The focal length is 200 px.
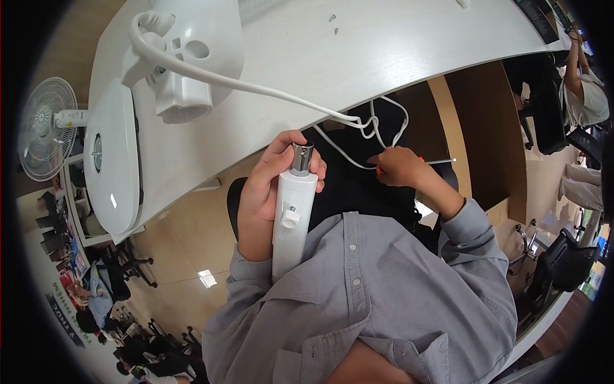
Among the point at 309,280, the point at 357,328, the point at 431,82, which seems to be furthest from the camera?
the point at 431,82

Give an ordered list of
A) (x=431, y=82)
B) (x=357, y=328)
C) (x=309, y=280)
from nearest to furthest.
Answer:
(x=357, y=328)
(x=309, y=280)
(x=431, y=82)

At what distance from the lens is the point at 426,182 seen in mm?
305

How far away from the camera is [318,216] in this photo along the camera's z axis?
421 mm

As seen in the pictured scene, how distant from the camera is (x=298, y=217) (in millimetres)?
220

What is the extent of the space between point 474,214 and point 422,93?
1.438 feet

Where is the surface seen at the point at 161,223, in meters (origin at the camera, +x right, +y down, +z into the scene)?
(-1.254, 0.367, 1.186)

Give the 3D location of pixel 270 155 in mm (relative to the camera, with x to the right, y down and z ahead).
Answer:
(-60, -30, 249)

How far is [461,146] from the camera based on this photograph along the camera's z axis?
0.444 meters

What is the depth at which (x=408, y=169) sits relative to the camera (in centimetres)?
32.5

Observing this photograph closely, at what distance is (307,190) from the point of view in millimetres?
229

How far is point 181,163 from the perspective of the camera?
276 millimetres

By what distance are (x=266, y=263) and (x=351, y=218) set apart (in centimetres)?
18.1

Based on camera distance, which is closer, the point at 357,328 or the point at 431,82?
the point at 357,328

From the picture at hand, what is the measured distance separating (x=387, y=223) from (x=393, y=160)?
0.125 metres

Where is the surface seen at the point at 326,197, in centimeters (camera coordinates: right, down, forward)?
(2.2, 4.5, 47.1)

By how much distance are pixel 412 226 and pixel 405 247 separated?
12.2cm

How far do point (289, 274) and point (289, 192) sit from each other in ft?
0.439

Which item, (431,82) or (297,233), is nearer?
(297,233)

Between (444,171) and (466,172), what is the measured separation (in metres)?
0.106

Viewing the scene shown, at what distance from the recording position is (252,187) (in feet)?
0.773

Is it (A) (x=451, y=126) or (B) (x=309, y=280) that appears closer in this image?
(B) (x=309, y=280)

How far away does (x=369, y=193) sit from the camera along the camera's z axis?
0.474 m
